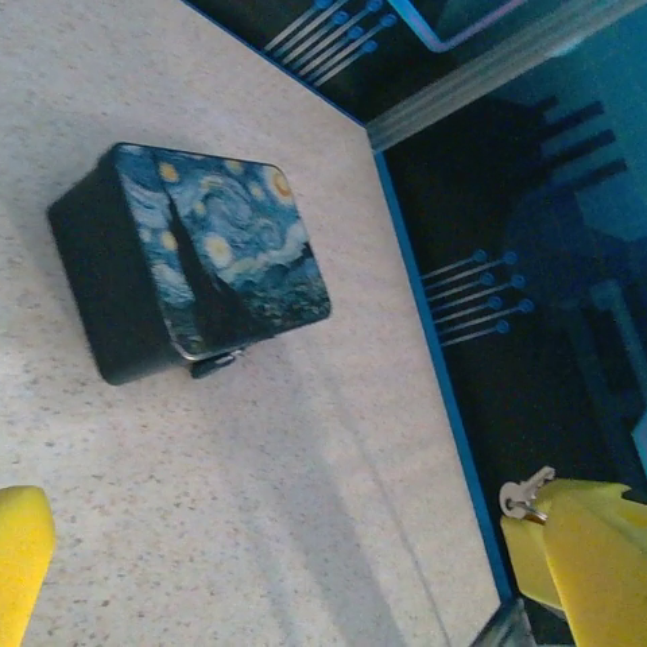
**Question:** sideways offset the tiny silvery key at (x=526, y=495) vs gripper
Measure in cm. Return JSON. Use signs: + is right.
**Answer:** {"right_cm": 8.8}

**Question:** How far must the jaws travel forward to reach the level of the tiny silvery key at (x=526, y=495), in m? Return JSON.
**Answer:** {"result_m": 0.083}

